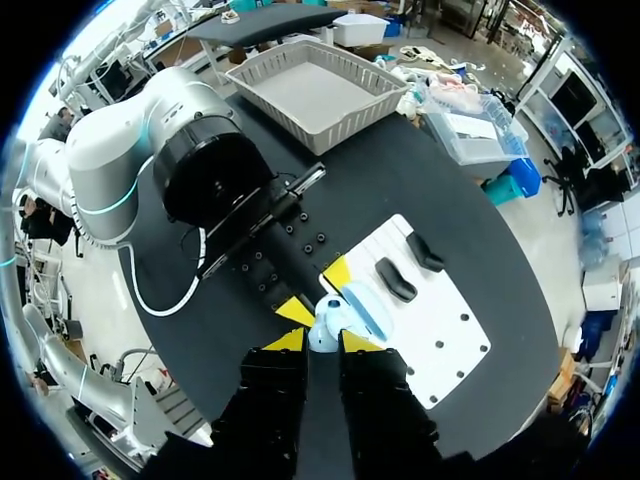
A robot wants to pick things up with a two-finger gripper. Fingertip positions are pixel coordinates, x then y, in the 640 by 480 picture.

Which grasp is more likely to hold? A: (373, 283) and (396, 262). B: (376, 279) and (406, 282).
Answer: A

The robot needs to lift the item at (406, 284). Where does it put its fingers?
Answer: [[378, 292], [403, 270]]

